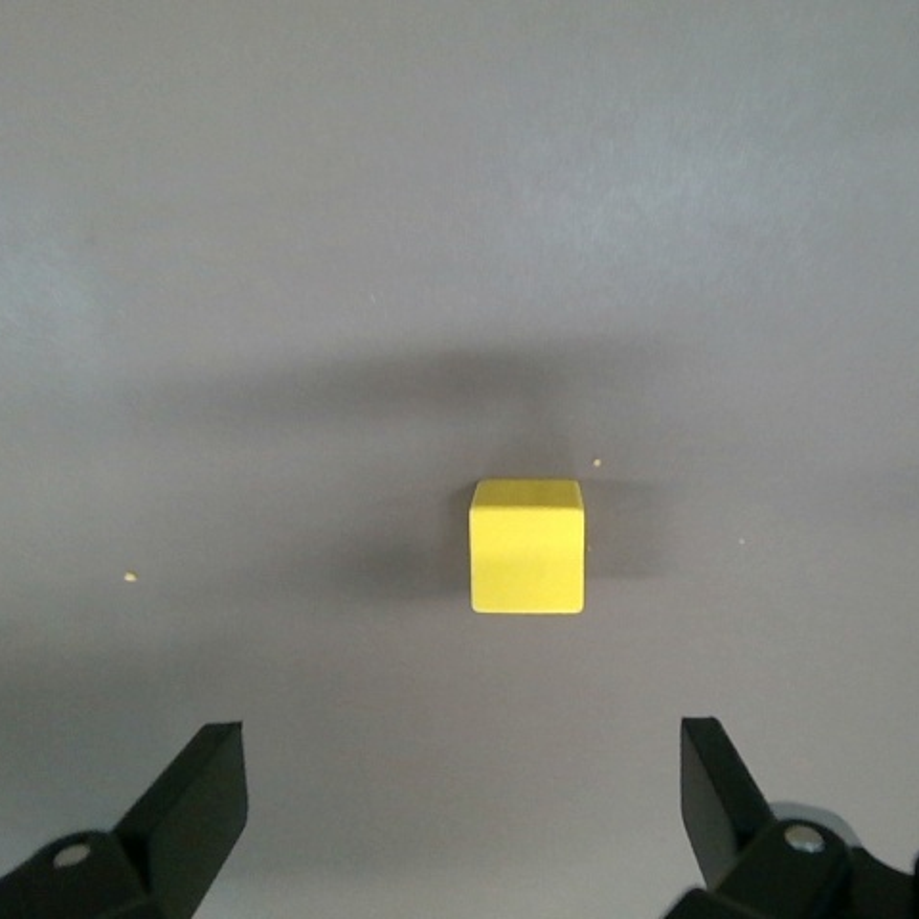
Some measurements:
For alignment with the block at (527, 546), the direction of travel is right.
Along the gripper's pointing direction, the block at (527, 546) lies ahead of the fingertips by 6.2 in.
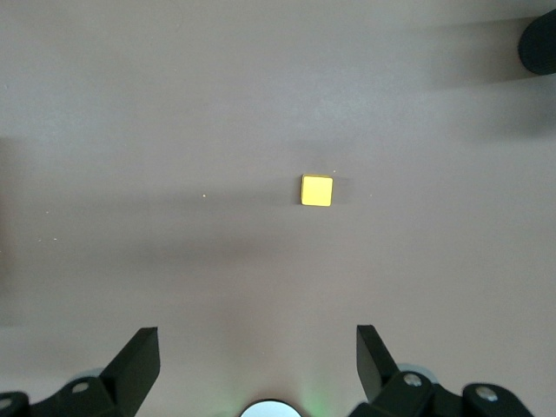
For alignment with the block at (316, 190), the direction of travel is right.
Along the gripper's pointing direction, the block at (316, 190) lies ahead of the fingertips by 17.0 in.
